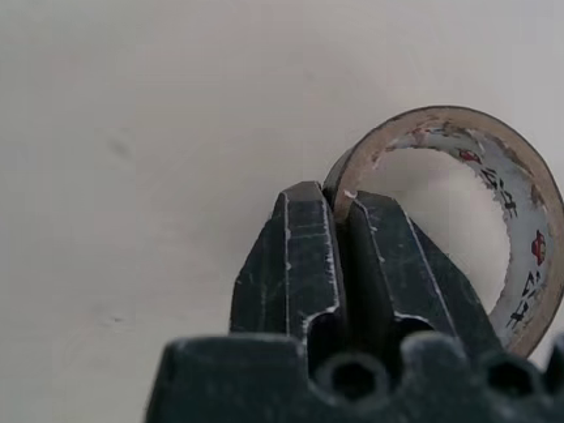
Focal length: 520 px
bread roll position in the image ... no bread roll visible
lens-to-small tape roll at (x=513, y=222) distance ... 11.5 centimetres
